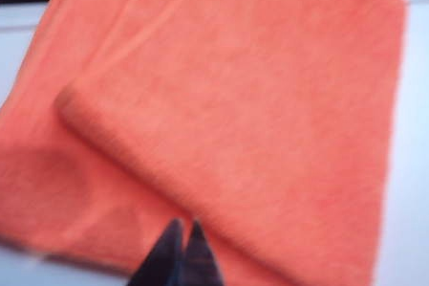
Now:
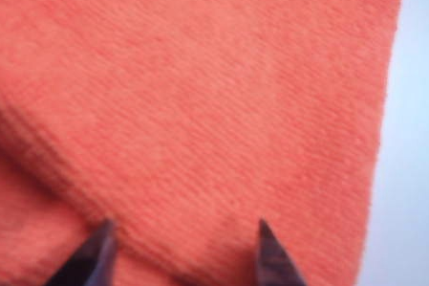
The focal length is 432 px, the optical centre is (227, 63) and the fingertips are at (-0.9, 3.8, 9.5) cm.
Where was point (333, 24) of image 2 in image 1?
[351, 78]
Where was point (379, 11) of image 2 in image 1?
[386, 64]
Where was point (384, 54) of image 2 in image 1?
[392, 98]
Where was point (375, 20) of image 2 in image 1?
[383, 72]
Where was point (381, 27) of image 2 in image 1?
[388, 77]
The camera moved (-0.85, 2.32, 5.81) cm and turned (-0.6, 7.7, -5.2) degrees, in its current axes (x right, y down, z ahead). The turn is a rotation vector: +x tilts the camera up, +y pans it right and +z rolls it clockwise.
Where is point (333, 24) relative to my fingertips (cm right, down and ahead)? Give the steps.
Same point in image 1: (351, 78)
Lens distortion: small
With the camera's turn undone = (351, 78) rotated by (0.6, -7.7, 5.2) degrees = (289, 81)
Shift in y = 81 − 24 = 57 px
Pixels from centre = 81 − 63 = 18 px
Depth = (focal length × move down − pixels from centre × move ahead) / shift = (432 × 2.32 − 18 × 5.81) / 57 = (1002.24 − 104.58) / 57 = 897.66 / 57 = 15.7 cm
Right of the camera = (x − centre x) × depth / focal length = (333 − 227) × 15.7 / 432 = 3.9 cm
Down from the camera = (y − centre y) × depth / focal length = (24 − 63) × 15.7 / 432 = -1.4 cm
Offset = (right, down, depth) − fingertips = (3.9, -1.4, 15.7) − (-0.9, 3.8, 9.5) = (4.8, -5.2, 6.2) cm
Would closing now pinch that exact spot? no
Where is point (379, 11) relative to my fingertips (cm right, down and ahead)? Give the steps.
Same point in image 1: (386, 64)
Lens distortion: small
With the camera's turn undone = (386, 64) rotated by (0.6, -7.7, 5.2) degrees = (322, 71)
Shift in y = 71 − 11 = 60 px
Pixels from centre = 71 − 63 = 8 px
Depth = (focal length × move down − pixels from centre × move ahead) / shift = (432 × 2.32 − 8 × 5.81) / 60 = (1002.24 − 46.48) / 60 = 955.76 / 60 = 15.9 cm
Right of the camera = (x − centre x) × depth / focal length = (379 − 227) × 15.9 / 432 = 5.6 cm
Down from the camera = (y − centre y) × depth / focal length = (11 − 63) × 15.9 / 432 = -1.9 cm
Offset = (right, down, depth) − fingertips = (5.6, -1.9, 15.9) − (-0.9, 3.8, 9.5) = (6.5, -5.7, 6.4) cm
Would closing now pinch that exact spot? no
